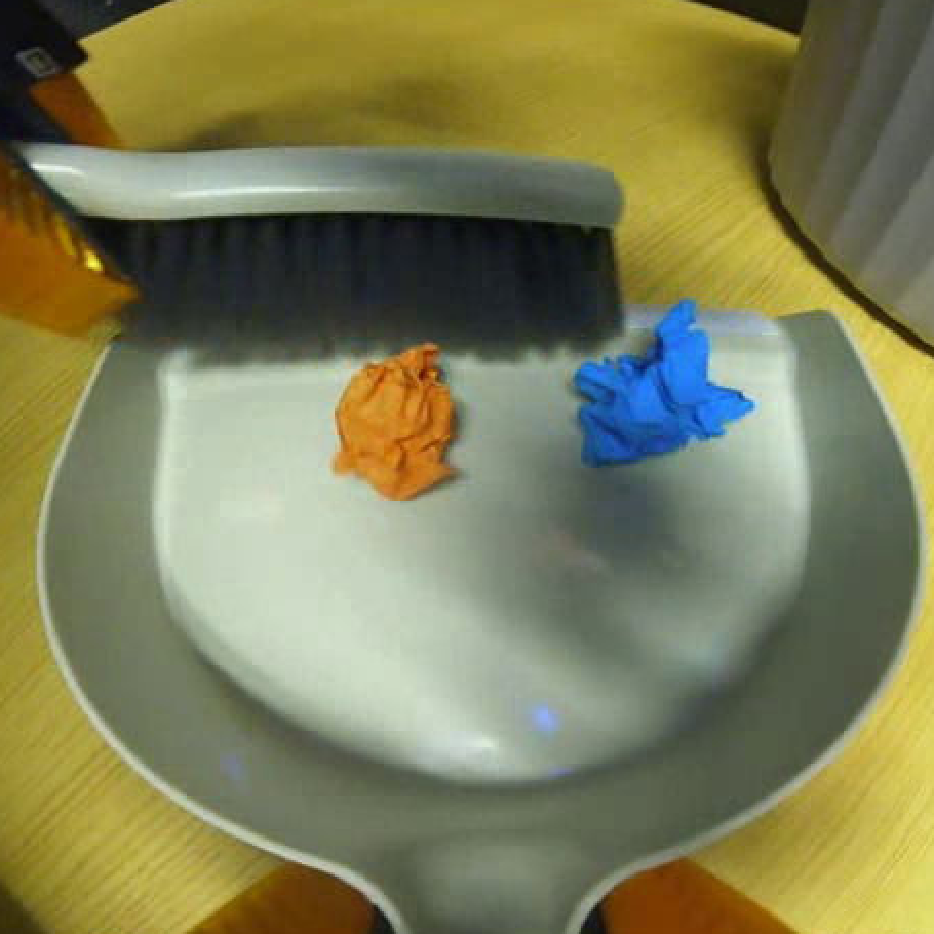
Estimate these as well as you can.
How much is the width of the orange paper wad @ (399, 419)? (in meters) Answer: 0.034
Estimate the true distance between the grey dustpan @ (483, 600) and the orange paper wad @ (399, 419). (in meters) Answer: 0.061
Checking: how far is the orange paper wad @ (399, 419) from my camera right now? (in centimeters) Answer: 17.9
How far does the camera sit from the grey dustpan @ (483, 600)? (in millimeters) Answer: 179
